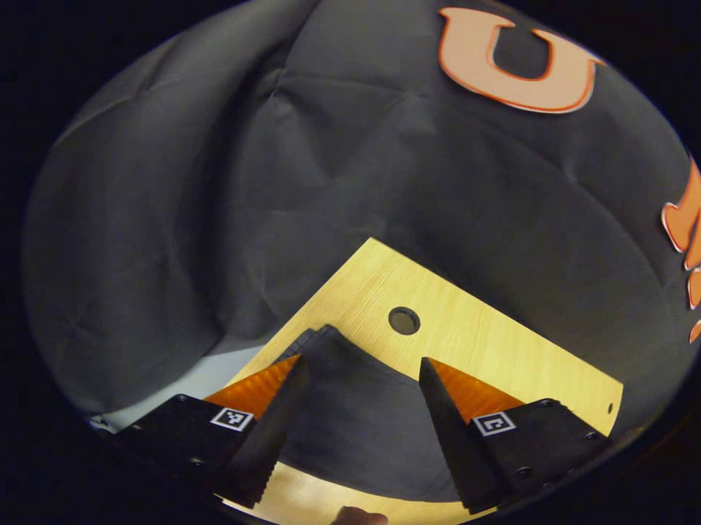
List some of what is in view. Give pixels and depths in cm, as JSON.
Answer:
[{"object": "jeans", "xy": [353, 394], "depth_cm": 27.7}]

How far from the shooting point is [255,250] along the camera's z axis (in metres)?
0.639

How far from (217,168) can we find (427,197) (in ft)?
1.518

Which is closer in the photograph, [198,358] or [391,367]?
[391,367]

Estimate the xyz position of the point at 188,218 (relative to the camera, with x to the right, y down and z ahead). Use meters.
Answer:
(-0.370, -0.116, 0.432)

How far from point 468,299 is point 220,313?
2.572 ft

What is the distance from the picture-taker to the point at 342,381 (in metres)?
0.287

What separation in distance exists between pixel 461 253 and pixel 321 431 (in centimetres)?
42.4

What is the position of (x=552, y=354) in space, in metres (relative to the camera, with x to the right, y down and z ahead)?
(0.502, 0.259, 0.376)

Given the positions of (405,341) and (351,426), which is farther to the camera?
(405,341)

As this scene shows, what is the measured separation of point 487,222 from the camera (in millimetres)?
351

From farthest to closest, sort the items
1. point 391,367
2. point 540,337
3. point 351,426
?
point 540,337, point 391,367, point 351,426

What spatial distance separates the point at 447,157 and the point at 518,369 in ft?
1.614

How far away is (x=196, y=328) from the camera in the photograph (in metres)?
0.644

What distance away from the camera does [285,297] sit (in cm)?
76.6

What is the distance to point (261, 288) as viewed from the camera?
2.474ft

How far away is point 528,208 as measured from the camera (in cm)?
28.5

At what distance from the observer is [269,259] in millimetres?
667
